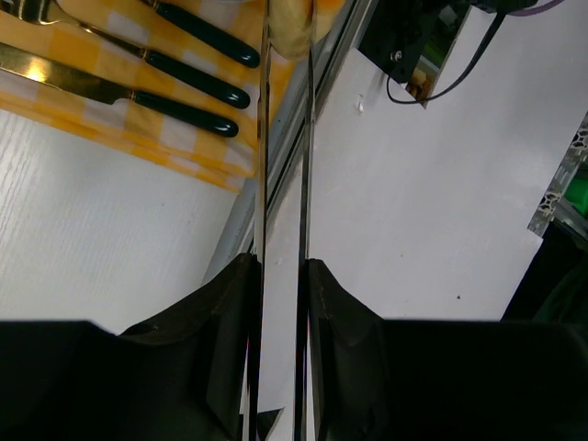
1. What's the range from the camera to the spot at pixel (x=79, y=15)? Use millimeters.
~224 mm
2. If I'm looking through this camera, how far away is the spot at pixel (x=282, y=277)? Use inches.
~15.0 in
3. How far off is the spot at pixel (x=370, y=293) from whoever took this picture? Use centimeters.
~47.0 cm
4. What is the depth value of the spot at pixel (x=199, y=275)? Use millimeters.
~338 mm
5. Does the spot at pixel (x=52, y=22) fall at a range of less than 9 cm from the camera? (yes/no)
no
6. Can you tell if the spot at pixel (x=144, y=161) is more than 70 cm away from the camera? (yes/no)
no
